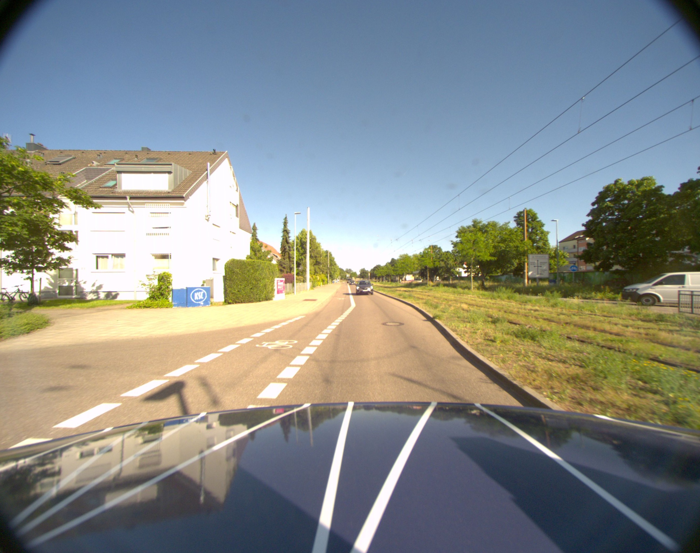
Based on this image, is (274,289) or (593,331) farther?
(274,289)

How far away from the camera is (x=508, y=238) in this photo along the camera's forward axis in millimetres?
33588

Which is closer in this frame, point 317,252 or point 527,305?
point 527,305

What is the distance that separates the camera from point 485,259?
74.2 ft

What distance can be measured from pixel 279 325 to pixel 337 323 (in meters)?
2.23

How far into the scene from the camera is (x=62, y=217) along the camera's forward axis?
30.5 ft

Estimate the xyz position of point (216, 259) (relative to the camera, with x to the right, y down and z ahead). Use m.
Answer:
(-10.92, -1.59, 19.84)

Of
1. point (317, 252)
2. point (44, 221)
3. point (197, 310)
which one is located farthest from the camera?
point (317, 252)

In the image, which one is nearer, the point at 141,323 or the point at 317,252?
the point at 141,323

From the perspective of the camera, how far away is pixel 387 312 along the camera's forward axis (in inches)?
549

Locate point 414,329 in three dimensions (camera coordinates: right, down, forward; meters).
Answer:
(2.29, 1.82, 8.89)

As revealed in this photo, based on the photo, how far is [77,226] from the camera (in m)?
17.3

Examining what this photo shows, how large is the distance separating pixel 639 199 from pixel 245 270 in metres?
33.1

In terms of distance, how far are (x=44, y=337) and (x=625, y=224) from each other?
3736 cm

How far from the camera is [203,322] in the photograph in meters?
9.99

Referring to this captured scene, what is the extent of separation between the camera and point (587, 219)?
26171 millimetres

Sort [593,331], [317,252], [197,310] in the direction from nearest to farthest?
1. [593,331]
2. [197,310]
3. [317,252]

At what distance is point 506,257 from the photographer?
3244cm

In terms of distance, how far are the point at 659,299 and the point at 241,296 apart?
77.5 ft

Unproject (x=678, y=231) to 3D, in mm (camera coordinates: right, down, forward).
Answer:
(24757, -3633, 18604)

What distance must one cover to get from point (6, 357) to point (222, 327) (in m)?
4.71

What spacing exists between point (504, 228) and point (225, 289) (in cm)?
3382

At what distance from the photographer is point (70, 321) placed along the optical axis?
9444mm
